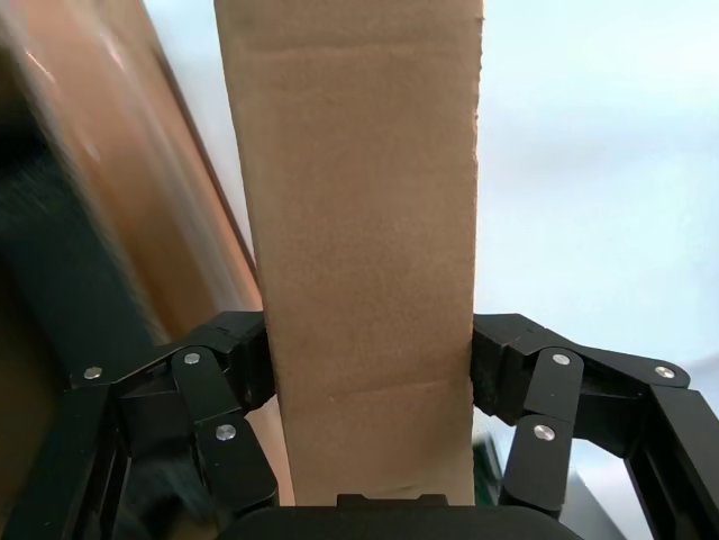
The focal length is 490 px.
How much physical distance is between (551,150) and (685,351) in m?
0.24

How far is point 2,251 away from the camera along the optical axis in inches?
18.05

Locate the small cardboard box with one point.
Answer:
(358, 248)

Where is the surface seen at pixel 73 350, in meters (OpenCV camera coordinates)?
(-0.299, 0.084, 0.488)

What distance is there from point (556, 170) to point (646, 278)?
140mm

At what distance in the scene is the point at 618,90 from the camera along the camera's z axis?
409 millimetres

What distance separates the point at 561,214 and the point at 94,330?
0.46 m

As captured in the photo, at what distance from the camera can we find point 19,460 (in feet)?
1.46

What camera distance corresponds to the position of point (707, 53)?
0.41 m

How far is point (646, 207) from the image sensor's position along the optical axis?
0.45 m

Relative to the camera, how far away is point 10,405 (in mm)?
456

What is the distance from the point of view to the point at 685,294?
0.47 m

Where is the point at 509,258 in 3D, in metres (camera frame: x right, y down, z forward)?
(0.134, -0.010, 0.450)

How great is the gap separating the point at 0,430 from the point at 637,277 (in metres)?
0.61

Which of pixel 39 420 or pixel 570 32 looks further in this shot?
pixel 39 420

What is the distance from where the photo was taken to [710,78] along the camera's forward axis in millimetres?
412
